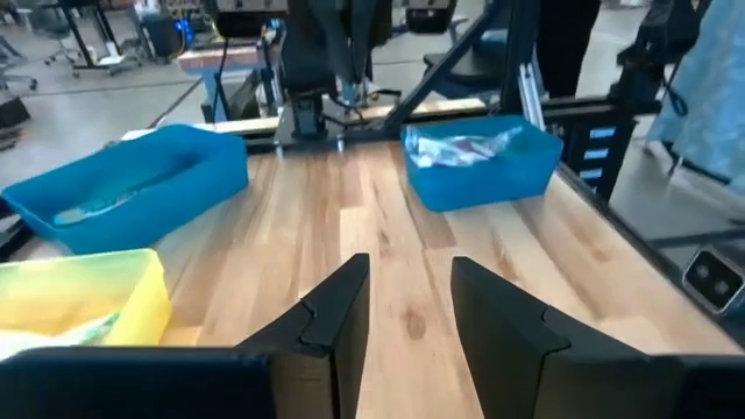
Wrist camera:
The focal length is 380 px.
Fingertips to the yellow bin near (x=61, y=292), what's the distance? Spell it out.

Forty-one centimetres.

